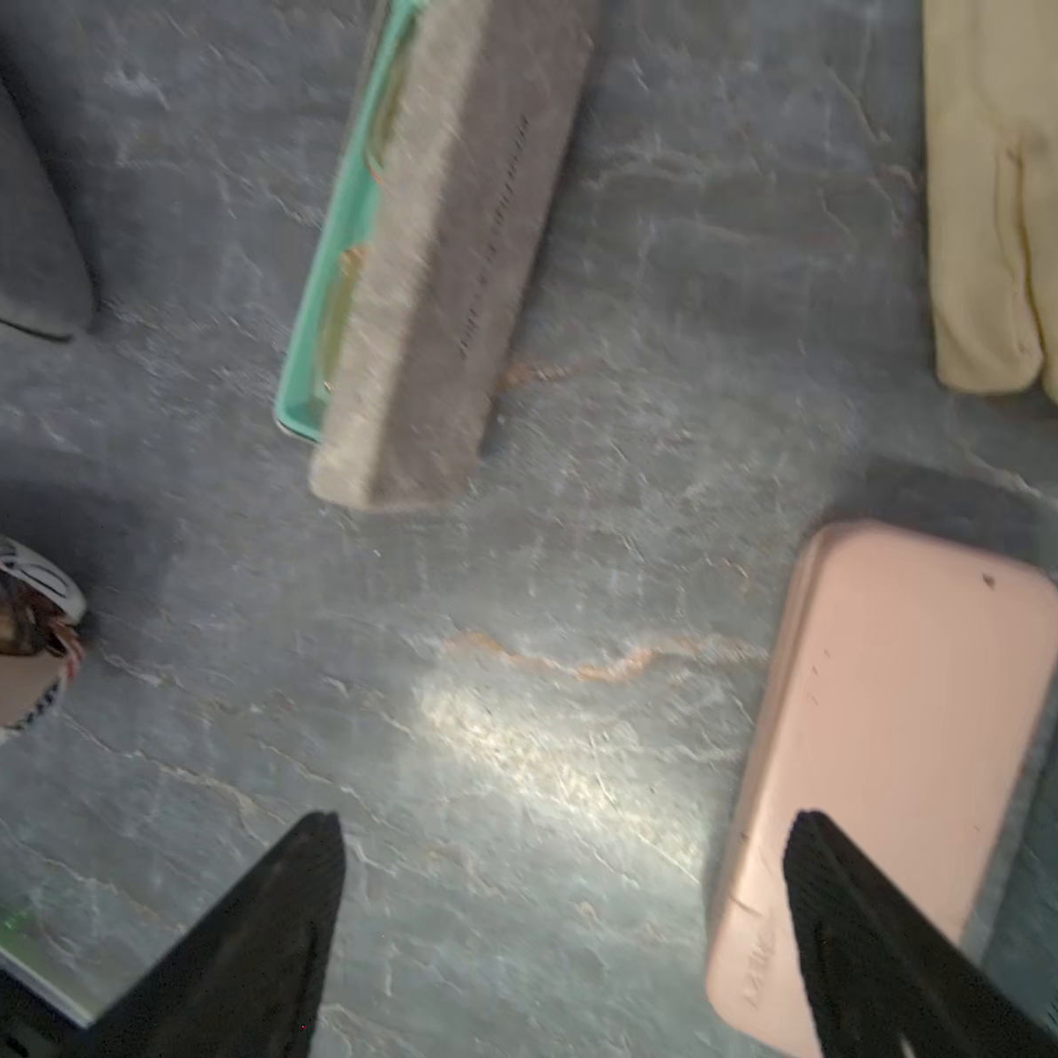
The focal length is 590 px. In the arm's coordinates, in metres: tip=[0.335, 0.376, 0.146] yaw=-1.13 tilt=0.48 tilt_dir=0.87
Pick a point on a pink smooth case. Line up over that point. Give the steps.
Pink smooth case: pixel (920, 637)
Going straight down, the gripper lands at: (631, 649)
Offset right in the image ≈ 0.087 m
Offset up in the image ≈ 0.015 m
Image right, in the arm's axes = (cos(yaw), sin(yaw)) = (cos(-1.13), sin(-1.13)) = (0.427, -0.904)
Image up, in the arm's axes = (-sin(yaw), cos(yaw)) = (0.904, 0.427)
Move = offset right · image right + offset up · image up = 0.087 · (0.427, -0.904) + 0.015 · (0.904, 0.427) = (0.051, -0.072) m
Target = tip + move = (0.335, 0.376) + (0.051, -0.072) = (0.386, 0.304) m
Length of the move = √(0.051² + (-0.072)²) = 0.088 m
Already lined up (within 0.02 m)? 0.088 ≥ 0.02, so no
